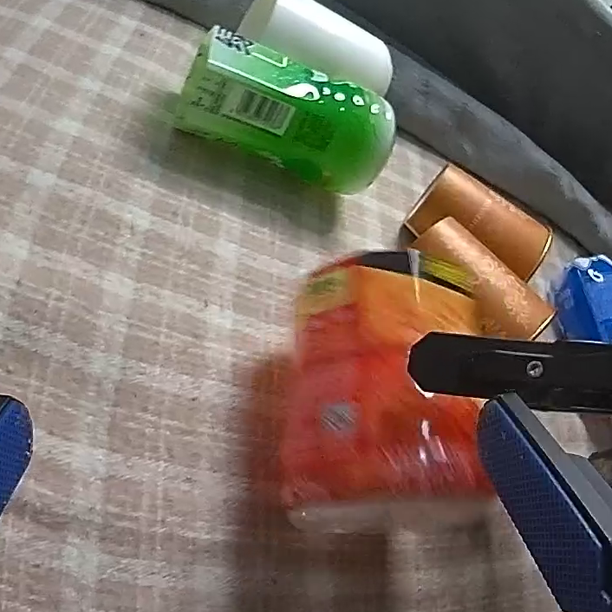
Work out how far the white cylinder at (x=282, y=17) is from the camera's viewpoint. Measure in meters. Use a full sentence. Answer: The white cylinder at (x=282, y=17) has a depth from the camera of 0.301 meters.
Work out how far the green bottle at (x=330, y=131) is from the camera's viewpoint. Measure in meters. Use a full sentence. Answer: The green bottle at (x=330, y=131) has a depth from the camera of 0.283 meters.
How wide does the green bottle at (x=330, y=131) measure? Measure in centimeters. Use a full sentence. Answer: The green bottle at (x=330, y=131) measures 5.6 centimeters across.
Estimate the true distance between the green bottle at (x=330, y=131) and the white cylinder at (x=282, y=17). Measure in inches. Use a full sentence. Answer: The white cylinder at (x=282, y=17) lies at a distance from the green bottle at (x=330, y=131) of about 3.2 inches.
